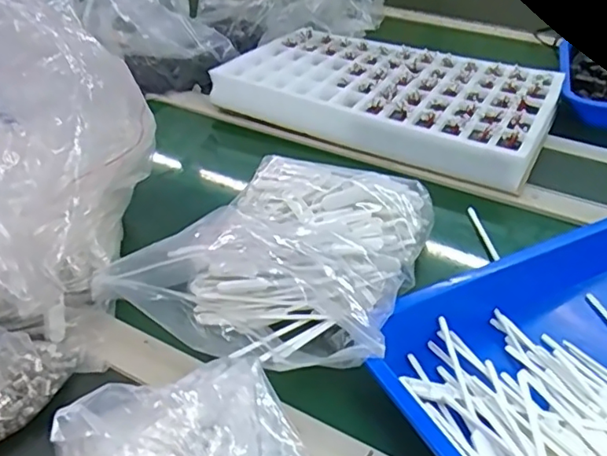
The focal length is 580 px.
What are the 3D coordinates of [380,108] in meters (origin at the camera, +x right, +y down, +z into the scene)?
(0.096, -0.147, 0.722)

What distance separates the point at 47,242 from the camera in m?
0.399

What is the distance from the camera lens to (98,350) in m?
0.473

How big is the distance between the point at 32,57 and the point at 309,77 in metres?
0.454

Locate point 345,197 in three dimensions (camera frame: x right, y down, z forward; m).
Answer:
(0.039, -0.028, 0.540)

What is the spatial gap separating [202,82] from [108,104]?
1.412ft

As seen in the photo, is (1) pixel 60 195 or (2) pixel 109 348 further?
(2) pixel 109 348

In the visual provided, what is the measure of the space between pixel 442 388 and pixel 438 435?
0.069m

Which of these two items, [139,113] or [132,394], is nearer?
[132,394]

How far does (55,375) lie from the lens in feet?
1.441

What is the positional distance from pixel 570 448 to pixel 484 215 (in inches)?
11.77

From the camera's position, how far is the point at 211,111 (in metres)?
0.817

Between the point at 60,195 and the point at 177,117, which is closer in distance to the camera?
the point at 60,195

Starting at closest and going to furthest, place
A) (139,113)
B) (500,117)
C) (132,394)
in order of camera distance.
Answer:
(132,394), (139,113), (500,117)

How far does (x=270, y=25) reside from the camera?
94.0cm

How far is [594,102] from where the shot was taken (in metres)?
0.783

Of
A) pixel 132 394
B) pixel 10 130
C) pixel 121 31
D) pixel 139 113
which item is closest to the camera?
pixel 132 394

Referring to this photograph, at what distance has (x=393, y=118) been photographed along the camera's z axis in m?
0.711

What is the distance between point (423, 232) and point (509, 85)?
1.120ft

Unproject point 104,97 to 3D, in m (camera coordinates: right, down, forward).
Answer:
(-0.143, -0.093, 0.419)

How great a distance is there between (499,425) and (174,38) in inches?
30.01

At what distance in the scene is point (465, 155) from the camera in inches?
26.40

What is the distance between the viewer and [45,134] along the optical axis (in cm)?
39.8
